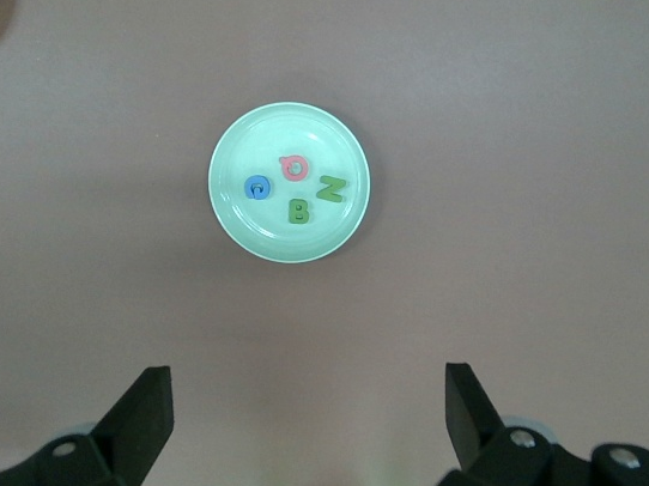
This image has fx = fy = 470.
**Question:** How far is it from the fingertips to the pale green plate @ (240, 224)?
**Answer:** ~44.5 cm

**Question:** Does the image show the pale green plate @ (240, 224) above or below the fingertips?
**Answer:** above

